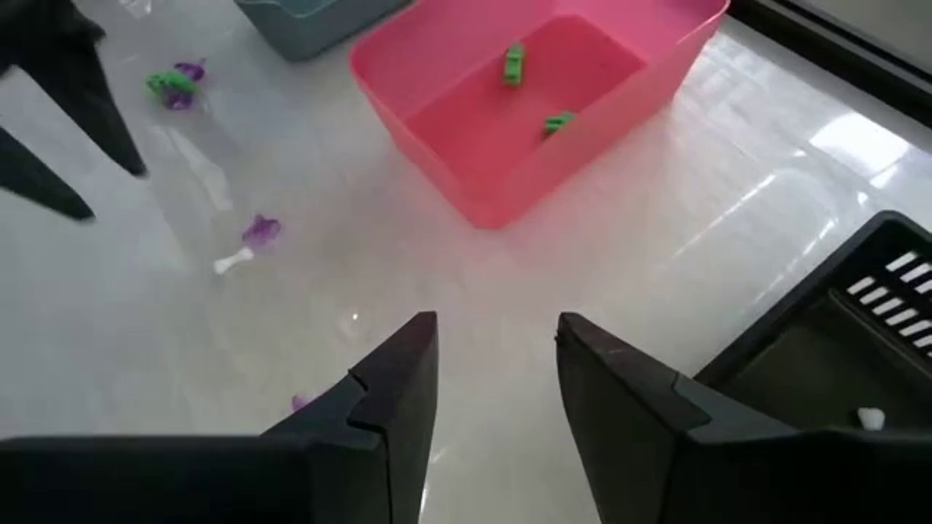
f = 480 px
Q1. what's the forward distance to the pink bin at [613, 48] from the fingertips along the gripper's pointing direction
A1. ~26.1cm

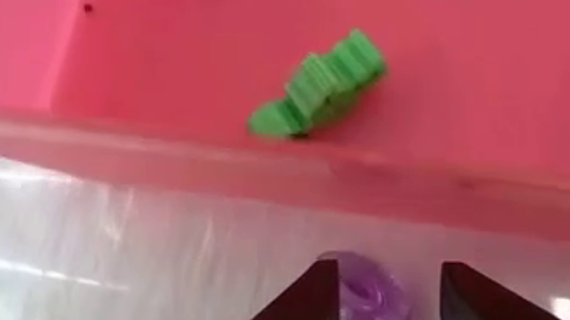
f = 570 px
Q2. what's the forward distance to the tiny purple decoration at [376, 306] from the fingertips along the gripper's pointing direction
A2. ~1.1cm

